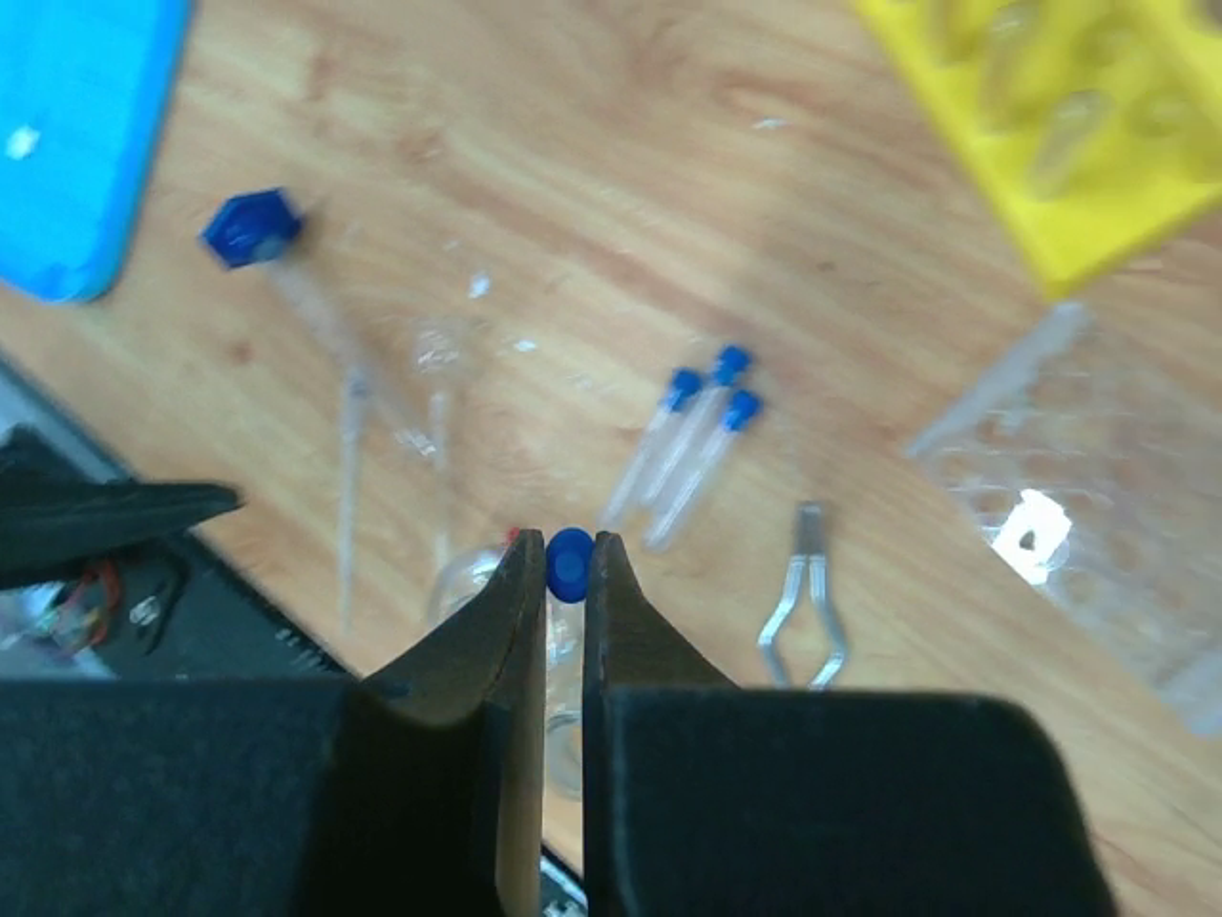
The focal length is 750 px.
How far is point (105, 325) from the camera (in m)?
0.50
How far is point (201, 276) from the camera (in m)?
0.47
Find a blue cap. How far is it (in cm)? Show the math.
Location: (252, 228)
Endpoints: (214, 252), (290, 205)
Apparent size = sqrt((290 - 214)^2 + (252 - 205)^2) = 89 px
Physical size ≈ 4.8 cm
Depth = focal length * physical size / apparent size = 750 * 4.8 / 89 = 40.4 cm
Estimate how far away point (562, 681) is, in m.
0.11
